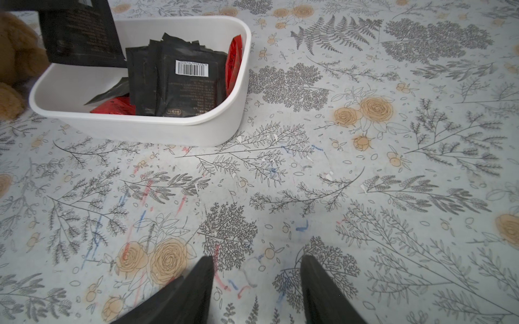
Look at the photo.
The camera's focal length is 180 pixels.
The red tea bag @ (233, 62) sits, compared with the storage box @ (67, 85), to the right in the photo.
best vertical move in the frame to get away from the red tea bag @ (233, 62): down
